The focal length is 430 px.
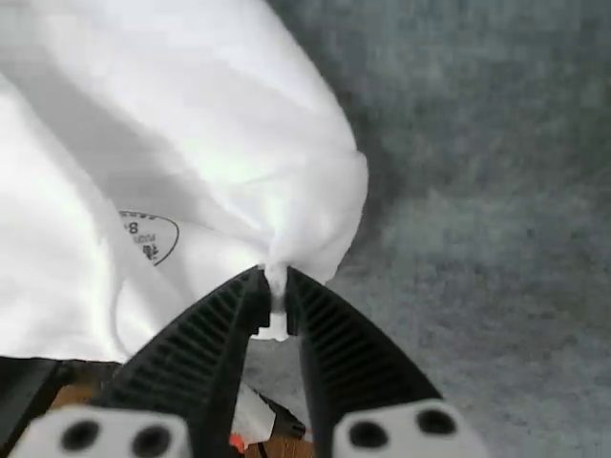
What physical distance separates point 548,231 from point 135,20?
0.128 meters

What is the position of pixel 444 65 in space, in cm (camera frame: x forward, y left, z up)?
(10.2, -3.4, 3.7)

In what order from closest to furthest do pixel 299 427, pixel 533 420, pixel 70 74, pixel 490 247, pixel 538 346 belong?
pixel 70 74
pixel 490 247
pixel 538 346
pixel 533 420
pixel 299 427

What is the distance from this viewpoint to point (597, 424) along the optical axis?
21.3 centimetres

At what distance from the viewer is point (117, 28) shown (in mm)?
106

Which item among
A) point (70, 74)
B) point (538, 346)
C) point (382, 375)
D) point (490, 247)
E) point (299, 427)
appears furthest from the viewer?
point (299, 427)

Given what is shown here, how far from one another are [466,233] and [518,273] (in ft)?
0.088

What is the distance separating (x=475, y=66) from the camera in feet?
0.328

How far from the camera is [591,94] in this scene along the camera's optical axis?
0.099 meters

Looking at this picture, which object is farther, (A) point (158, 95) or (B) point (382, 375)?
(A) point (158, 95)

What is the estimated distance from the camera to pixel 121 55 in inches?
4.31

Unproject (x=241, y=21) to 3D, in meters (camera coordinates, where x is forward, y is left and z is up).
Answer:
(0.101, 0.014, 0.047)

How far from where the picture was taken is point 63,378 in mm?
297

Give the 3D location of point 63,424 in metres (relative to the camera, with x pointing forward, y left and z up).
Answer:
(0.074, 0.040, -0.034)

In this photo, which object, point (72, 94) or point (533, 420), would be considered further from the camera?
point (533, 420)

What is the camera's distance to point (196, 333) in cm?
10.0

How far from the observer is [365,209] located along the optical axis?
13.9 cm

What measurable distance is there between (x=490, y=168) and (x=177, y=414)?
98 mm

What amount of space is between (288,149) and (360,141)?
0.067ft

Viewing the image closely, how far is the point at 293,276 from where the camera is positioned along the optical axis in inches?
4.80

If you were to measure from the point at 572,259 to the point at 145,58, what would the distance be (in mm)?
138

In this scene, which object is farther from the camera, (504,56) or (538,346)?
(538,346)

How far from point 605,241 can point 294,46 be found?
107 mm
